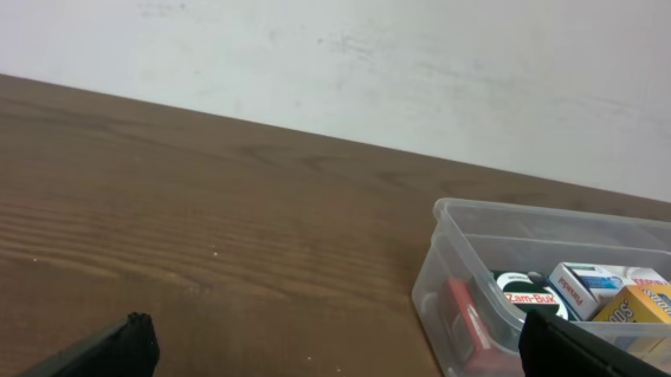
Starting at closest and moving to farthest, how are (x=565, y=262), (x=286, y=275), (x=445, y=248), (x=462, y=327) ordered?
(x=462, y=327), (x=445, y=248), (x=286, y=275), (x=565, y=262)

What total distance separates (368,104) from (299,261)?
32.0cm

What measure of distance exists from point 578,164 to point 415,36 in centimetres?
38.5

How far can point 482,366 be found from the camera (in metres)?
0.257

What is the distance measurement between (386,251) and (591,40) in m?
0.458

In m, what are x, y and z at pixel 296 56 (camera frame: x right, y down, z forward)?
(-0.056, -0.189, 0.549)

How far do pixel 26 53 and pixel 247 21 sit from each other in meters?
0.313

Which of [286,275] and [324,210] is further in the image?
[324,210]

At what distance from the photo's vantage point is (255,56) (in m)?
0.546

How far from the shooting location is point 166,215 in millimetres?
369

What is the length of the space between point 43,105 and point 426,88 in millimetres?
531

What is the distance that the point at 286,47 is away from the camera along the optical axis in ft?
1.779

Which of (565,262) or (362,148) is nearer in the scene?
(565,262)

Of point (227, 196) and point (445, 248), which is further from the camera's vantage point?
point (227, 196)

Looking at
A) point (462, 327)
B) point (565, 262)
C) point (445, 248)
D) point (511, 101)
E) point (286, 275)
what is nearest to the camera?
point (462, 327)

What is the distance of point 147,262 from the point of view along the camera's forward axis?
31.5 cm

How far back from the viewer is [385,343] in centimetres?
30.3

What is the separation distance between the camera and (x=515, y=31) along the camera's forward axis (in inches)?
21.72

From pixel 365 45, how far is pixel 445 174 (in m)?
0.232

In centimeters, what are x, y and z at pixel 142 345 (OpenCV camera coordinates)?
(-4.5, 3.7, 8.9)

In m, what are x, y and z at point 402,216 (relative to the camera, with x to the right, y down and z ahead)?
(0.082, 0.035, 0.472)

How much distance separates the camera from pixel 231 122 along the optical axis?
0.587 m

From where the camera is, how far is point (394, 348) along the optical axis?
30.1cm
